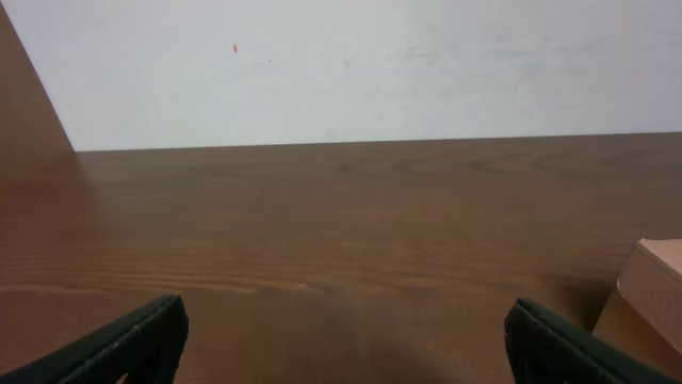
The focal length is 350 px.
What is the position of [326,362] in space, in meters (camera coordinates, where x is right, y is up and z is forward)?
(-0.013, -0.129, 0.263)

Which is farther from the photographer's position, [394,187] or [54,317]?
[394,187]

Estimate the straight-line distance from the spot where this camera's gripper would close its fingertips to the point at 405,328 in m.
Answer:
0.212

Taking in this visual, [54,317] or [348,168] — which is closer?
[54,317]

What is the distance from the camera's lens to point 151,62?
0.554 meters

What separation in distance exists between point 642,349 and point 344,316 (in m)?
0.203

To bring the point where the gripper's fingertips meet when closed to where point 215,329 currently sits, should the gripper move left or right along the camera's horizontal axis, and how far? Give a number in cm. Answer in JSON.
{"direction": "left", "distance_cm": 10.9}

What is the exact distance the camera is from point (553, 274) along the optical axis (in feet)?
1.068

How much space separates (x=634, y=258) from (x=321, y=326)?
0.742 feet

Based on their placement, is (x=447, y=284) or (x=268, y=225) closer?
(x=447, y=284)

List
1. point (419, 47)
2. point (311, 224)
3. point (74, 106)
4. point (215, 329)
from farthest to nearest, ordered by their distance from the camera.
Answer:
point (74, 106) → point (419, 47) → point (311, 224) → point (215, 329)

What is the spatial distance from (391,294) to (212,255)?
0.198m

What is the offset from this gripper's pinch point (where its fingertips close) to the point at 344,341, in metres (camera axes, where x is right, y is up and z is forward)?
(0.001, -0.086, 0.181)

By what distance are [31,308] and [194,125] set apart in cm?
36.5

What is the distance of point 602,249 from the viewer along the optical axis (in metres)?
0.350

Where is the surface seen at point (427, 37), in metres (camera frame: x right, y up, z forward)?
(0.123, 0.228, 0.508)

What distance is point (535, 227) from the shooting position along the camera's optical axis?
1.263ft

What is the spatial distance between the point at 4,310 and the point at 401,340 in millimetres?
369

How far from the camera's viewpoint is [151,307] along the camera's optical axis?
8.5 cm

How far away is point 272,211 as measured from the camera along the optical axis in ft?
1.450

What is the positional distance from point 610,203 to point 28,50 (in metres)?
0.882

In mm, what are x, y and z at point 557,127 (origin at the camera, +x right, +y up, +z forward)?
(353, 108, 568)

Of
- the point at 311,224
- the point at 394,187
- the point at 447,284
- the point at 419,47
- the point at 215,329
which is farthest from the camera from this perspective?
the point at 419,47

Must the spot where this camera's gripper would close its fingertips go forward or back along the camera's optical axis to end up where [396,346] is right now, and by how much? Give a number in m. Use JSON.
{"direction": "forward", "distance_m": 0.176}

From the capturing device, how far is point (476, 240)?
37.3 centimetres

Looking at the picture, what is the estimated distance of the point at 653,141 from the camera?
1.803 feet

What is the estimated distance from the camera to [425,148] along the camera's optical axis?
57.3cm
